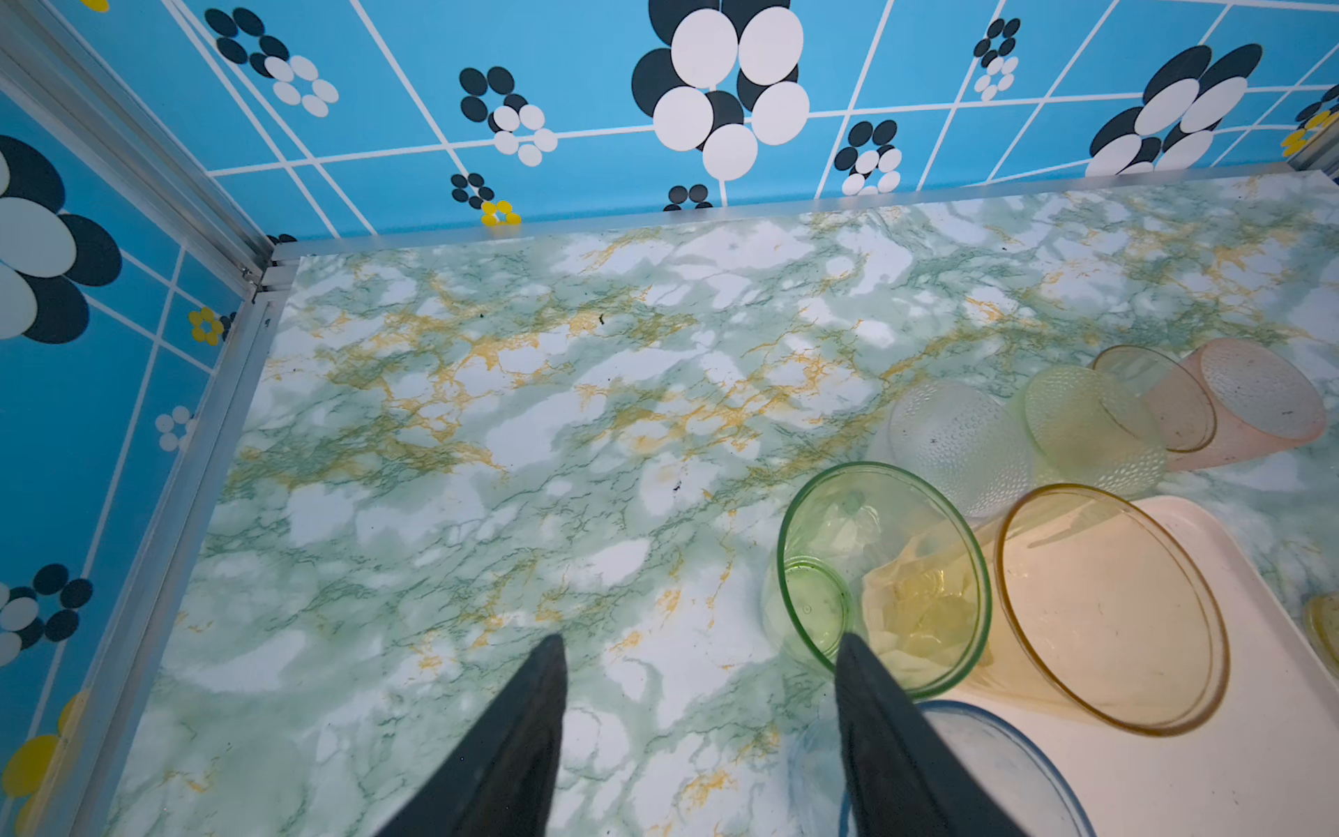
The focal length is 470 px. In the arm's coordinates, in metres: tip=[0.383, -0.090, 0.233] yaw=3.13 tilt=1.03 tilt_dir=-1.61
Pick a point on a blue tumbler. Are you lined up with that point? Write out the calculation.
Blue tumbler: at (1029, 775)
Spot straight below the gripper: (675, 691)
Offset right in the picture ~ 0.118 m
Offset up in the picture ~ -0.028 m
Picture right, in the arm's axes = (cos(yaw), sin(yaw)) = (cos(3.13), sin(3.13)) = (-1.000, 0.012)
Picture up, in the arm's axes = (-sin(yaw), cos(yaw)) = (-0.012, -1.000)
Move = offset right * picture right + offset up * picture up = 0.118 * (-1.000, 0.012) + (-0.028) * (-0.012, -1.000) = (-0.118, 0.029) m
Goal = tip + move = (0.383, -0.090) + (-0.118, 0.029) = (0.265, -0.061) m
Distance to move = sqrt((-0.118)**2 + 0.029**2) = 0.122 m
Lined up (within 0.02 m)? 0.122 >= 0.02, so no
